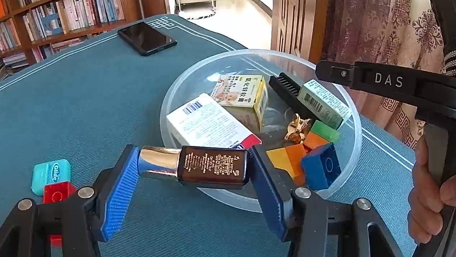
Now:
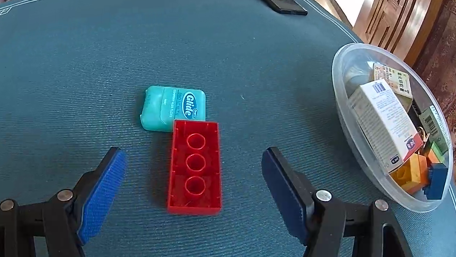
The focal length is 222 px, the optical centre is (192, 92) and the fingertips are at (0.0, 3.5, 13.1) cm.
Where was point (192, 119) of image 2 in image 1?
[55, 182]
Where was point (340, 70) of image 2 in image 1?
[171, 102]
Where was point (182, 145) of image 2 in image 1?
[50, 201]
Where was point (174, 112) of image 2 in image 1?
[47, 180]
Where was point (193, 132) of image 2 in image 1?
[55, 191]
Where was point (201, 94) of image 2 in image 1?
[64, 162]
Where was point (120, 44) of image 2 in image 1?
[27, 132]
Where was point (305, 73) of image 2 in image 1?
[156, 111]
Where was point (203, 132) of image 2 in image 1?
[61, 189]
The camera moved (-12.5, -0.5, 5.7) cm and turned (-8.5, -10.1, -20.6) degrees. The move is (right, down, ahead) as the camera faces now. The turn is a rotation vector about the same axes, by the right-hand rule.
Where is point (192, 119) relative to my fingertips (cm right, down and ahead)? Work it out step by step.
Same point in image 1: (55, 182)
Lens distortion: too large to triangulate
Estimated depth: about 16.4 cm
Right of the camera = (x - centre x) * depth / focal length = (192 - 192) * 16.4 / 222 = 0.0 cm
Down from the camera = (y - centre y) * depth / focal length = (119 - 92) * 16.4 / 222 = 2.0 cm
Offset = (right, down, depth) - fingertips = (0.0, 2.0, 16.4) - (0.0, 3.5, 13.1) = (0.0, -1.5, 3.3) cm
Would closing now pinch that exact spot? no
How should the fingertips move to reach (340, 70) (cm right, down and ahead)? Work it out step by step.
Same point in image 1: (171, 102)
Lens distortion: too large to triangulate
Estimated depth: about 18.4 cm
Right of the camera: about 14.8 cm
Down from the camera: about -2.2 cm
Offset = (right, down, depth) - fingertips = (14.8, -2.2, 18.4) - (0.0, 3.5, 13.1) = (14.8, -5.7, 5.3) cm
Would closing now pinch that exact spot? no
